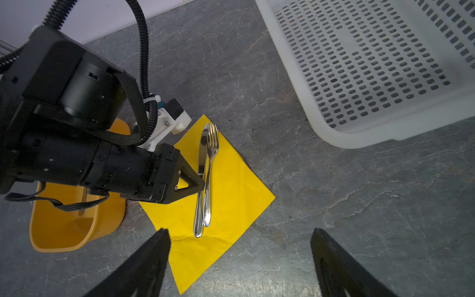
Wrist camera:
Need the left-right offset of the paper napkin located at (231, 196) wrt the fingertips. I need it in metres. Answer in a sentence.
My estimate is 0.010 meters to the left.
Does the knife located at (203, 151) sit on the left-hand side of the gripper in this picture? True or false?
true
What is the depth value of the paper napkin located at (231, 196) (metres)? Tell me briefly.
About 0.279 meters from the camera.
Measured only along the gripper's pointing direction, how far away from the fingertips is the knife located at (203, 151) (metres)? Tell me briefly.
0.212 meters.
